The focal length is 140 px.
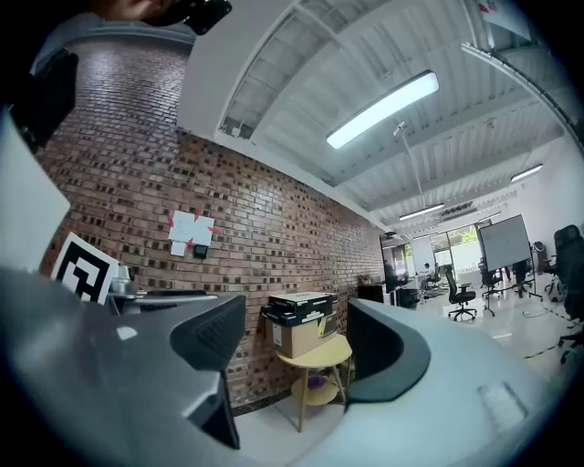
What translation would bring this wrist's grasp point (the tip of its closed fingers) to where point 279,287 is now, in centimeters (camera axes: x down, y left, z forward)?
(45.1, 12.1, 108.2)

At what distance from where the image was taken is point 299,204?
1.62m

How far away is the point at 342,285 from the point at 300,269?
81.0cm

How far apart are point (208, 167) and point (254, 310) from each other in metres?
1.25

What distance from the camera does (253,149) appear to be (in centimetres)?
136.4

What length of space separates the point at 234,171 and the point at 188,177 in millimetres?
411

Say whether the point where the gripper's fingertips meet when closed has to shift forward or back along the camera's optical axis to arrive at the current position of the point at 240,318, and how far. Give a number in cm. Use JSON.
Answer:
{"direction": "back", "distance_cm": 2.5}

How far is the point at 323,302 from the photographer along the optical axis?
98.4 centimetres

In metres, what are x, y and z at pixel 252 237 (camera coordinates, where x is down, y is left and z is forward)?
(0.049, 0.353, 1.144)

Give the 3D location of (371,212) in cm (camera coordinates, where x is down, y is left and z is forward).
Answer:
(-51.8, -203.4, 330.6)

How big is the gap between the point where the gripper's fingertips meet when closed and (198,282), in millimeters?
990

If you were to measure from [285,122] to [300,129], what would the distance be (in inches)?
7.88

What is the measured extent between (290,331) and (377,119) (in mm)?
1707

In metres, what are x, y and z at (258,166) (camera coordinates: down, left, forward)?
(-0.695, 0.373, 1.361)

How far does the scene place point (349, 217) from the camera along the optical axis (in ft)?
7.84

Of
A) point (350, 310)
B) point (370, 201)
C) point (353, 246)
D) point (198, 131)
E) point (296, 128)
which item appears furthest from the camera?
point (370, 201)

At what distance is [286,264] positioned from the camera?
1.29 metres

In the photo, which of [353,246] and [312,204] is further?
[353,246]

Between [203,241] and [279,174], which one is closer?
[203,241]

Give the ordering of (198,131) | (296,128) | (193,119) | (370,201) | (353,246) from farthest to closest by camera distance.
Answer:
(370,201) > (353,246) > (296,128) > (198,131) > (193,119)

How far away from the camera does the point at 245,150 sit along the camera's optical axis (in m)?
1.29

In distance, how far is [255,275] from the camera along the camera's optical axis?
1.08 m

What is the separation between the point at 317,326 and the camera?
891 mm

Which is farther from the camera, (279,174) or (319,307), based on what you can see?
(279,174)

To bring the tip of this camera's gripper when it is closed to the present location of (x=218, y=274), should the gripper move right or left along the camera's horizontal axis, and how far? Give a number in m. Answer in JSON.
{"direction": "left", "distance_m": 0.537}

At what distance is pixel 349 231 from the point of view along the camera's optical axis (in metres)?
2.28

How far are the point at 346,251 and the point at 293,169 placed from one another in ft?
4.70
